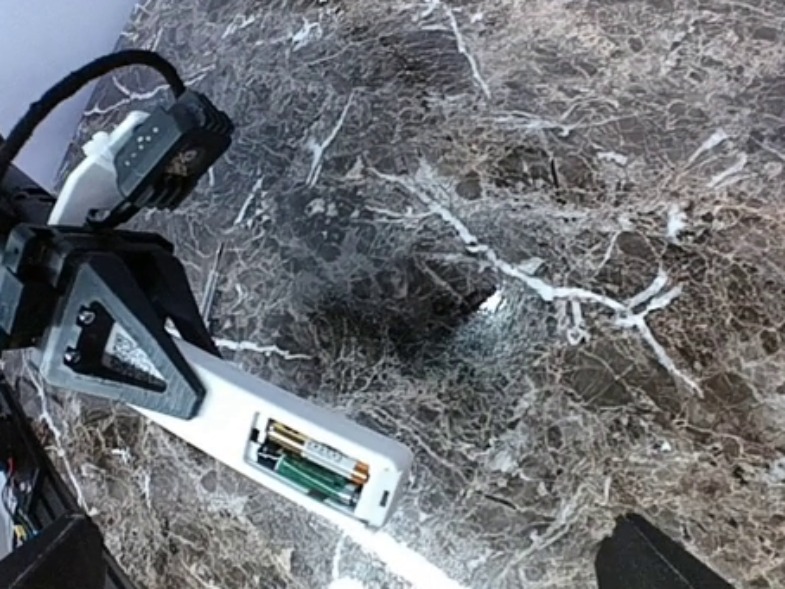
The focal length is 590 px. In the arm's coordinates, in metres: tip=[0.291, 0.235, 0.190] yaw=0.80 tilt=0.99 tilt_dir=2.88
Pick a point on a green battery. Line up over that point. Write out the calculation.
Green battery: pixel (305, 474)
Going straight down, the gripper lands at: (604, 493)
Error right in the picture ~ -0.090 m
Error up in the picture ~ 0.015 m
Picture right, in the arm's axes = (cos(yaw), sin(yaw)) = (cos(0.80), sin(0.80)) = (0.697, 0.717)
Picture up, in the arm's axes = (-sin(yaw), cos(yaw)) = (-0.717, 0.697)
Move = error right * picture right + error up * picture up = -0.090 * (0.697, 0.717) + 0.015 * (-0.717, 0.697) = (-0.073, -0.054) m
New position = tip + move = (0.291, 0.235) + (-0.073, -0.054) = (0.218, 0.181) m
Length of the move = sqrt((-0.073)**2 + (-0.054)**2) = 0.091 m
Lined up to begin with (within 0.02 m)? 0.091 >= 0.02, so no
